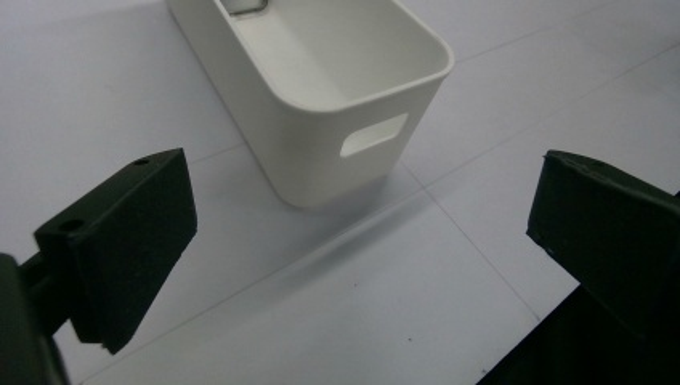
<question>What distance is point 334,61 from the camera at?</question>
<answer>About 27.6 centimeters</answer>
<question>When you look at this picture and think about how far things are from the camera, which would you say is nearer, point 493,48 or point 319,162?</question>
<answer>Point 319,162</answer>
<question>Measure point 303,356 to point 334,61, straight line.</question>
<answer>About 21.3 centimeters</answer>
